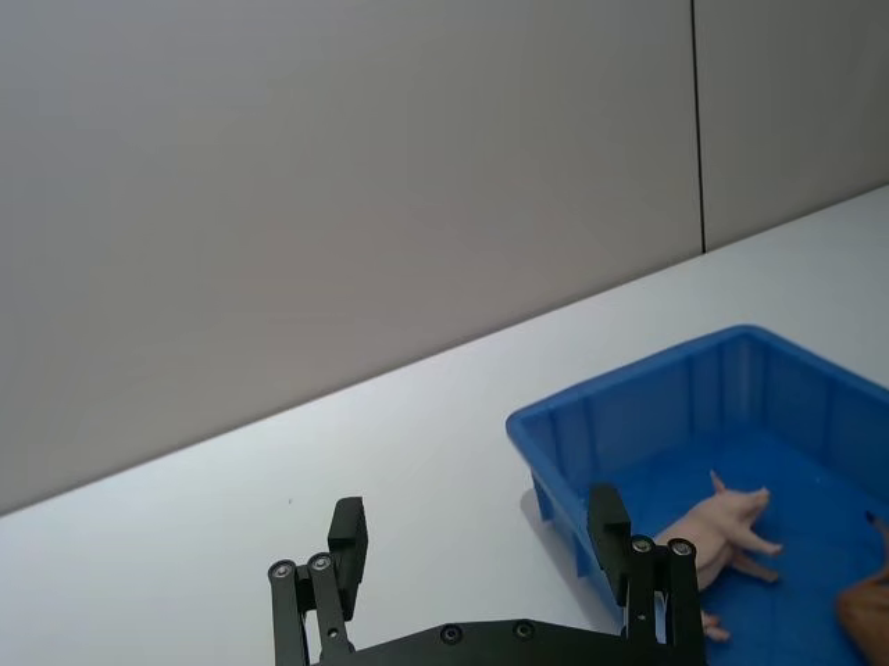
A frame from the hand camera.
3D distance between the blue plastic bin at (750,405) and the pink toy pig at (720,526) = 4.7 inches.
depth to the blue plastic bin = 13.9 inches.
